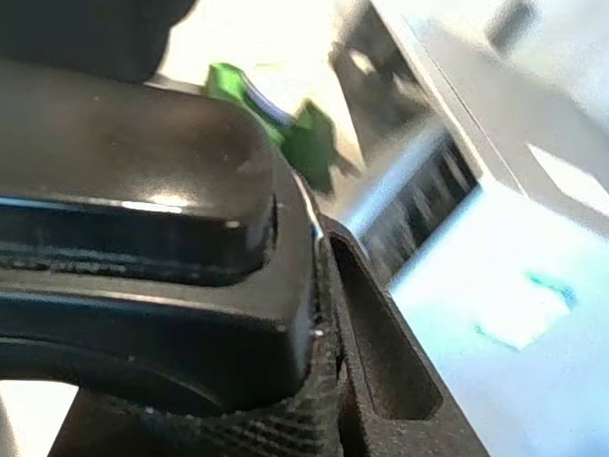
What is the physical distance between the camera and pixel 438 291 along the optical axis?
45.0 centimetres

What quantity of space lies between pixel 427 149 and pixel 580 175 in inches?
6.69

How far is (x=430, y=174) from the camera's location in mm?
484

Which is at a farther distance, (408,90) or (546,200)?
(408,90)

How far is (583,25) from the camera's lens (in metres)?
1.027

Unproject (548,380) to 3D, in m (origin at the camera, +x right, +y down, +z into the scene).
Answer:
(0.201, 0.129, 0.526)

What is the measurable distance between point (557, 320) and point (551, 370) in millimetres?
60

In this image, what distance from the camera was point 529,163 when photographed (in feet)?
1.688

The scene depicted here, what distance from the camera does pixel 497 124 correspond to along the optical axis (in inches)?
22.34

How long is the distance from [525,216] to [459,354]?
0.130 metres

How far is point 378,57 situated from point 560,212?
0.978 ft

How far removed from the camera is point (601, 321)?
49.0 cm

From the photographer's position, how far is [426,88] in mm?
543

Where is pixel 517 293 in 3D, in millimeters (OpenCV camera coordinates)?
(153, 49, 461)

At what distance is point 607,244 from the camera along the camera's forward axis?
1.481ft

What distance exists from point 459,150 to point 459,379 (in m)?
0.190

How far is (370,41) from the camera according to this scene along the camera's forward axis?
27.44 inches

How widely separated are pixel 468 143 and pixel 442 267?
100 mm

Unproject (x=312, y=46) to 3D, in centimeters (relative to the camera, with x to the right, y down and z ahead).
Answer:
(1.2, -45.1, 149.4)
